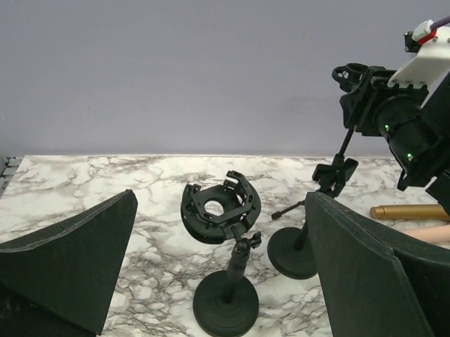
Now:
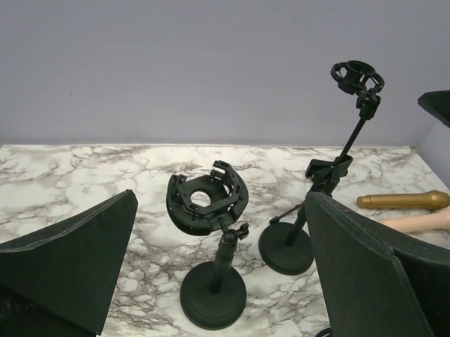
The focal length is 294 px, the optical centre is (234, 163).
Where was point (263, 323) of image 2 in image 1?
[276, 334]
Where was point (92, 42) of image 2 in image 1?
[111, 58]
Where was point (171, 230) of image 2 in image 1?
[184, 239]
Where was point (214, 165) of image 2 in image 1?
[227, 175]
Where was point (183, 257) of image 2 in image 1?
[196, 266]
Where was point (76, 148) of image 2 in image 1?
[94, 158]
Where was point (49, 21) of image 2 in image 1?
[72, 38]
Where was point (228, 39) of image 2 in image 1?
[241, 52]
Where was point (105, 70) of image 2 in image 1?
[123, 84]
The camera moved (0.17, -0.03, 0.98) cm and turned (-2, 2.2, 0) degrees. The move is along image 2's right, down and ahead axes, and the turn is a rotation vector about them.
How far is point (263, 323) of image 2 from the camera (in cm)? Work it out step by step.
In image 1: (276, 334)
Lens distortion: small
With the camera's turn undone = (276, 334) rotated by (2, -2.2, 0) degrees = (264, 320)
Disparity in y = 320 − 323 = -3 px, too small to triangulate
Depth by eye ≈ 46.6 cm
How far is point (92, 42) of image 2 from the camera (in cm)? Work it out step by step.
In image 1: (111, 58)
Lens distortion: small
With the camera's turn undone = (111, 58) rotated by (2, -2.2, 0) degrees = (96, 44)
Disparity in x = 96 − 92 = 4 px, too small to triangulate
Depth by eye ≈ 54.3 cm
